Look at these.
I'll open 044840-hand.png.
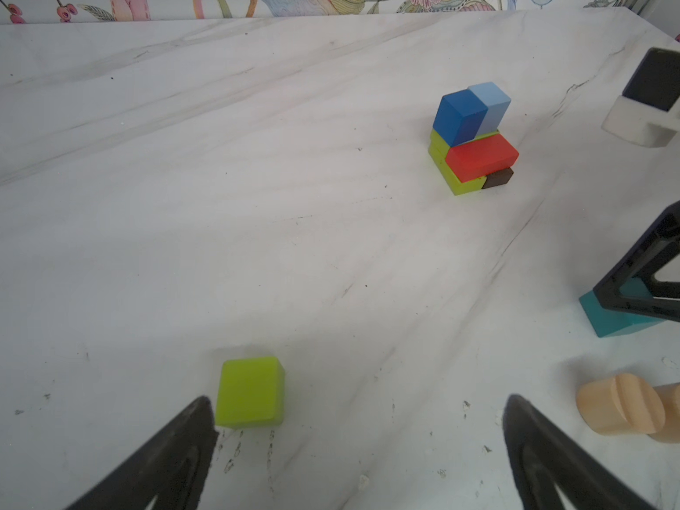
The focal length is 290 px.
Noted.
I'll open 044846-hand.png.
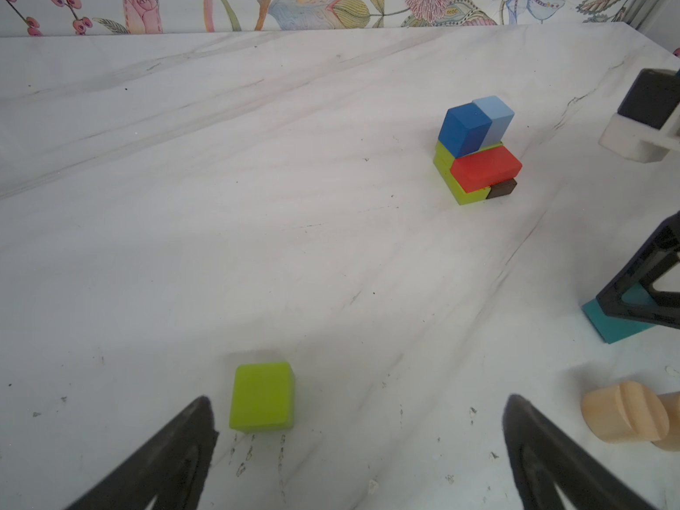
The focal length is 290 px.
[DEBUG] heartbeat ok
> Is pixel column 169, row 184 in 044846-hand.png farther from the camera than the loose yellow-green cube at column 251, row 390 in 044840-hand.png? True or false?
True
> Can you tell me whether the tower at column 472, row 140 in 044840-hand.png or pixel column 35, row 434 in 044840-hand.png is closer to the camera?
Pixel column 35, row 434 in 044840-hand.png
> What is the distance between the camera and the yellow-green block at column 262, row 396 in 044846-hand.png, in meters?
0.167 m
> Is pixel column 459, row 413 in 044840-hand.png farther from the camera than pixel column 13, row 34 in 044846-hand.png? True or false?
False
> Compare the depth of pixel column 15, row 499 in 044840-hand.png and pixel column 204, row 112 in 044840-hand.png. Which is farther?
Pixel column 204, row 112 in 044840-hand.png
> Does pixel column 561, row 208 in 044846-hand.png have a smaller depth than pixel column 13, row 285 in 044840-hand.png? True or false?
False
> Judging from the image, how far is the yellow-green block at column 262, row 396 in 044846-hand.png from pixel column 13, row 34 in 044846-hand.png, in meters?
0.606 m
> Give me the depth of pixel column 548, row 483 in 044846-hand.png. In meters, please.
0.077 m
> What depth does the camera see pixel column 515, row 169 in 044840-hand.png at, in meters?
0.294 m
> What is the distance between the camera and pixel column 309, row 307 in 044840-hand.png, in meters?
0.218 m
